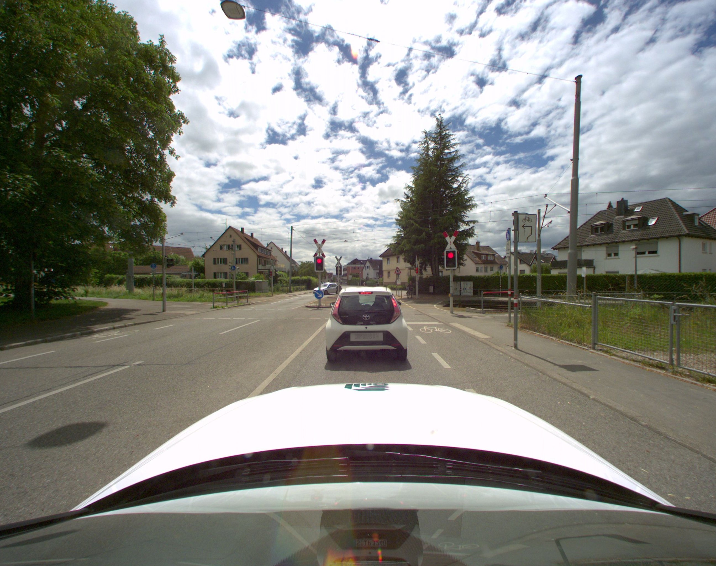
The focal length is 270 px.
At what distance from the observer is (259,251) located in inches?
2339

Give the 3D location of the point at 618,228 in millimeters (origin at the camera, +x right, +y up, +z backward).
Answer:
(30155, 6155, -31689)

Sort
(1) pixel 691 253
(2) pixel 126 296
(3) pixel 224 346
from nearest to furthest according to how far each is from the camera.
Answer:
(3) pixel 224 346 → (2) pixel 126 296 → (1) pixel 691 253

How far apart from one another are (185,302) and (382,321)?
68.1ft

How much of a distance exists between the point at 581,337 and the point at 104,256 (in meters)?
70.7

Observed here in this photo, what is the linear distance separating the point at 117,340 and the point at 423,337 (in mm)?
8740

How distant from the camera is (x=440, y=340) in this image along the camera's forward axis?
23.2 feet

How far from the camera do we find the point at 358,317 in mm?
4992

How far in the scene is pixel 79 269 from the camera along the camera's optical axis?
14095 mm

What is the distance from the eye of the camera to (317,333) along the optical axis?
8179 mm

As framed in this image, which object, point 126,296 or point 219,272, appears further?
point 219,272

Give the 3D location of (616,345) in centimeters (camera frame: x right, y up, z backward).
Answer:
(552, -137, -582)

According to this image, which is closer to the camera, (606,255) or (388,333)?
(388,333)

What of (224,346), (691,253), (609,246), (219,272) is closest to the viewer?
(224,346)

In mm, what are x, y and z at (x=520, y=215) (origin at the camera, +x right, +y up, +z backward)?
(3552, 1454, -6030)

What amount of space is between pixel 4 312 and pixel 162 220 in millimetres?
7230

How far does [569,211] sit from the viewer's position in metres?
11.3

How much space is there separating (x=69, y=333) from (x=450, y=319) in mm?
13194

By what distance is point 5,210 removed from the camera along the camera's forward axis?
8517 mm

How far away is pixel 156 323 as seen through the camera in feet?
36.5

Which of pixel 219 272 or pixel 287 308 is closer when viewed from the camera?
pixel 287 308

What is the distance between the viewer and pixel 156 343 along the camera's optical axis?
7.20m

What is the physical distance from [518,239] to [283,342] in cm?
619
